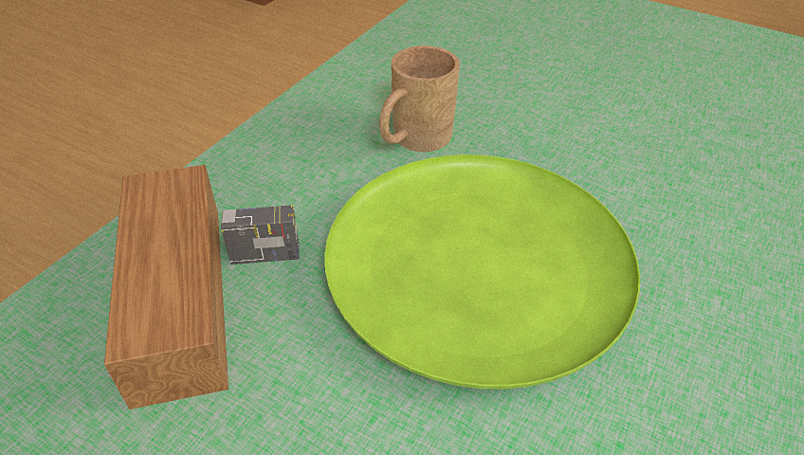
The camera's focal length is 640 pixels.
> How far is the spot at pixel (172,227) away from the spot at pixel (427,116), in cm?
Around 28.4 centimetres.
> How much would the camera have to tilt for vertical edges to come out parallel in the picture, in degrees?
Around 44°.
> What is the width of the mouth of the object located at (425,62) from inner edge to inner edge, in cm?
Around 6.2 centimetres.
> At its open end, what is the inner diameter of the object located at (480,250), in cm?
Around 27.4 centimetres.
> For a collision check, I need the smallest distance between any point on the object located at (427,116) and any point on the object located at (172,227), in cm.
Around 17.7 centimetres.
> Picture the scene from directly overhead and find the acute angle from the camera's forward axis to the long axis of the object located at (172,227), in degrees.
Around 14°.
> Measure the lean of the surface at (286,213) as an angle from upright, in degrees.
Around 90°.
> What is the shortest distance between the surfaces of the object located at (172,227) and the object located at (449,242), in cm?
Around 9.0 centimetres.
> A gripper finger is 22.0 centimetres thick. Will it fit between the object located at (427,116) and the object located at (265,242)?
No.
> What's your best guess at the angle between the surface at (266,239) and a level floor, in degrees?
Around 90°.
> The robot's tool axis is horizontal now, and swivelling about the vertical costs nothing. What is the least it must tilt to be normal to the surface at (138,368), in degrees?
Around 0°.
